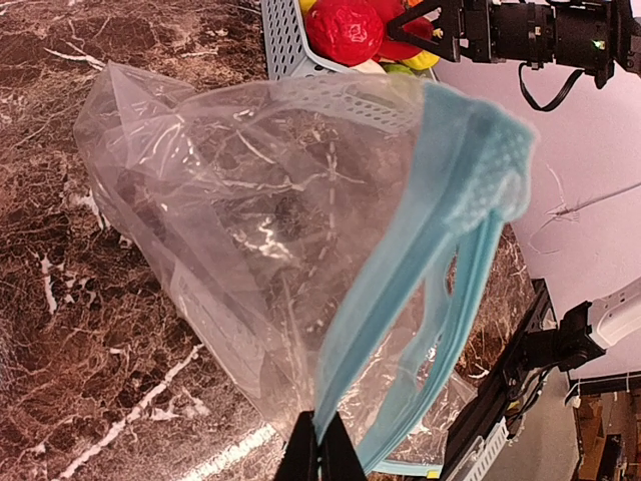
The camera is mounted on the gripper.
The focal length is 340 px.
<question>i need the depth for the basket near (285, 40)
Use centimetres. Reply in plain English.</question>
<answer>The depth at the basket near (285, 40) is 30.7 cm.</answer>
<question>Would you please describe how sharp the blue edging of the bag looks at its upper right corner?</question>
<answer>It looks somewhat blurry there.</answer>
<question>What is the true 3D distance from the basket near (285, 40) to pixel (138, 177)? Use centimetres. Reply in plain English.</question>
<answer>Going straight from the basket near (285, 40) to pixel (138, 177) covers 19.9 cm.</answer>
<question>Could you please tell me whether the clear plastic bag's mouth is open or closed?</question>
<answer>Open</answer>
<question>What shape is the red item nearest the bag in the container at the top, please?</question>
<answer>Roughly round</answer>
